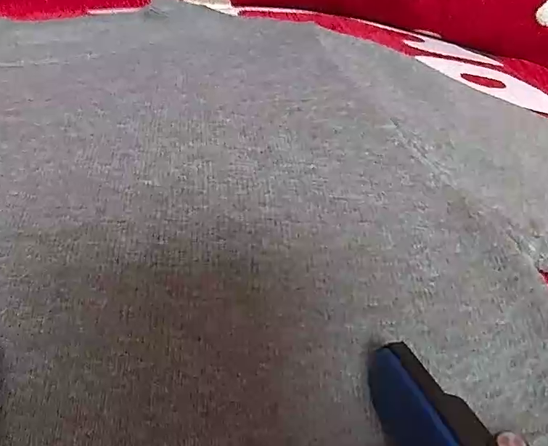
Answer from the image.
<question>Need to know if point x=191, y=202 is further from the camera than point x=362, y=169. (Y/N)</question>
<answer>N</answer>
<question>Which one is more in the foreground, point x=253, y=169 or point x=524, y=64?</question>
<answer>Point x=253, y=169</answer>
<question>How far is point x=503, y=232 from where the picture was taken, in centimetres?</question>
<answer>Approximately 15.2cm</answer>
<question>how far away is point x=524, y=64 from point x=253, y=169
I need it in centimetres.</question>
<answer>Approximately 32.7cm</answer>
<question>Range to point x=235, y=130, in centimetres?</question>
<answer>Approximately 17.7cm</answer>
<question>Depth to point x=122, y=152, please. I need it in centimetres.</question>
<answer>Approximately 16.0cm</answer>
